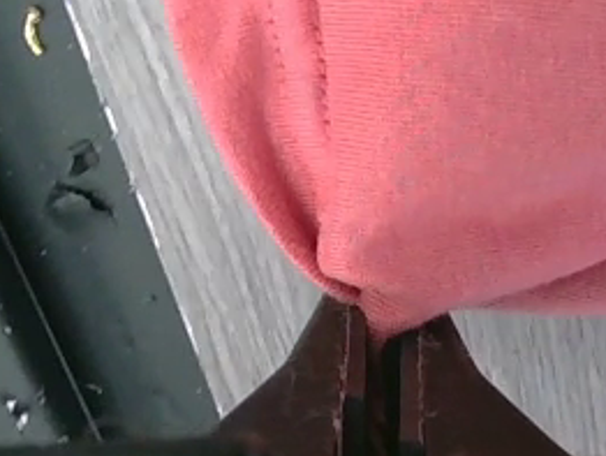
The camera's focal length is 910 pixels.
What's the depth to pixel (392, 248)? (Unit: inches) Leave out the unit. 4.9
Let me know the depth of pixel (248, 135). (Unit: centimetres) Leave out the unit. 13.3
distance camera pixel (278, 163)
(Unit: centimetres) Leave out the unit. 13.3
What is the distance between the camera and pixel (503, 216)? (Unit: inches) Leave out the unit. 5.0
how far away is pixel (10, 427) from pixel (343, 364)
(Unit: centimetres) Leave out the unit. 15.1
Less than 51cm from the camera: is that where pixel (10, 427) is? yes
